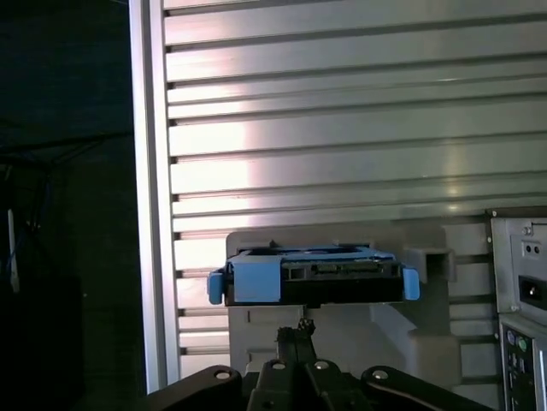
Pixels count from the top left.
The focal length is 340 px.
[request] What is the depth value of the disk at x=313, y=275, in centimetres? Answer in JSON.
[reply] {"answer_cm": 19.1}
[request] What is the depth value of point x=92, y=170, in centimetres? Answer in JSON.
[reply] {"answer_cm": 116.6}
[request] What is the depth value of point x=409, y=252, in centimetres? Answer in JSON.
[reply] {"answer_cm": 32.0}
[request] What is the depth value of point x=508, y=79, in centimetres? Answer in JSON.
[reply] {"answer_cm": 33.6}
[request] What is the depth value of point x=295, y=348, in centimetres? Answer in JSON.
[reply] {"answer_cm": 13.8}
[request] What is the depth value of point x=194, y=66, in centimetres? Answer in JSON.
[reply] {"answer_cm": 35.7}
